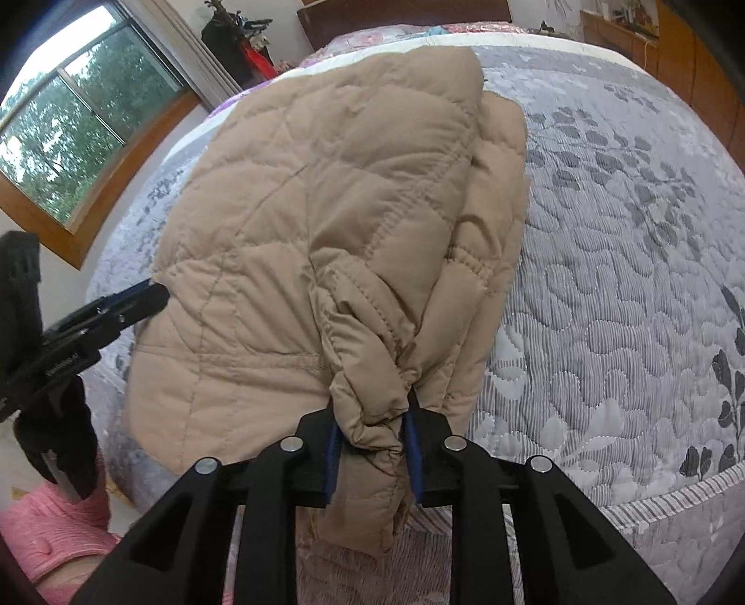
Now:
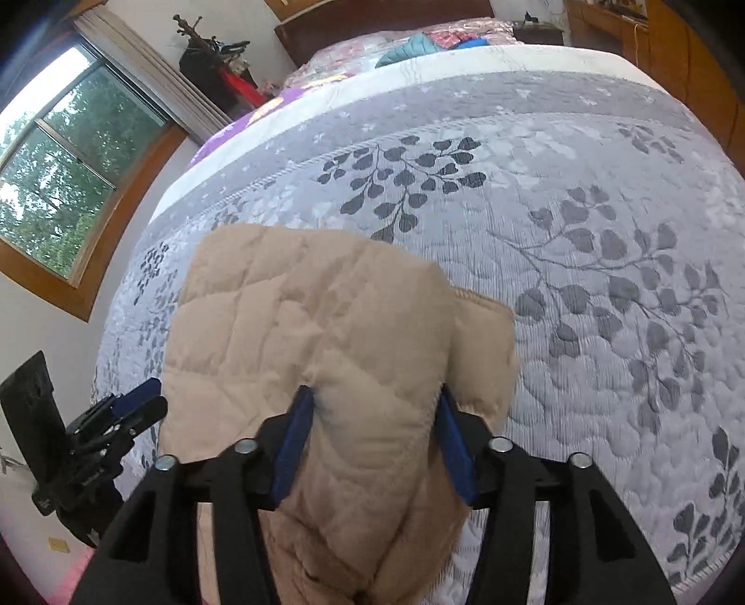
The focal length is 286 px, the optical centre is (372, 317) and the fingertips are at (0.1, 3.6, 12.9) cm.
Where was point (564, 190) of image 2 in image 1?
[555, 107]
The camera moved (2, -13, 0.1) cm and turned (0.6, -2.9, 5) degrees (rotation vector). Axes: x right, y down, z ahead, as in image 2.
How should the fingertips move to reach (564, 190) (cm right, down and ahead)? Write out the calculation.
In image 1: (555, 107)
Lens distortion: too large to triangulate
Depth by eye ≈ 18.5 cm
Right of the camera ≈ 16.3 cm
Down from the camera ≈ -10.8 cm
Offset = (right, down, depth) − fingertips = (16.3, -10.8, 18.5) − (0.1, 3.6, 12.9) = (16.2, -14.4, 5.6) cm
Is that point where the fingertips would close? no
